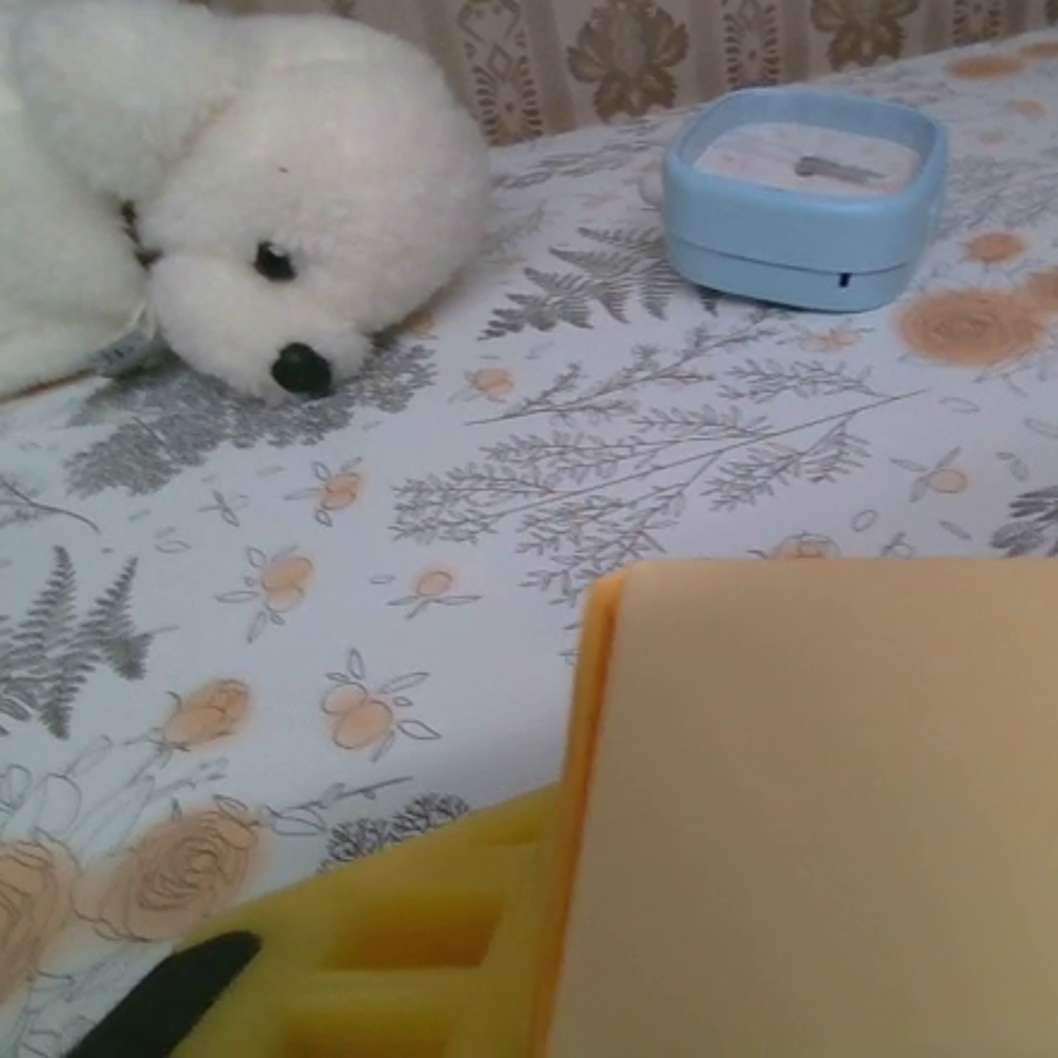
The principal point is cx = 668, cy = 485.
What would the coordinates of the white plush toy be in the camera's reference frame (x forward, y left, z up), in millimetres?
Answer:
(264, 154, 90)
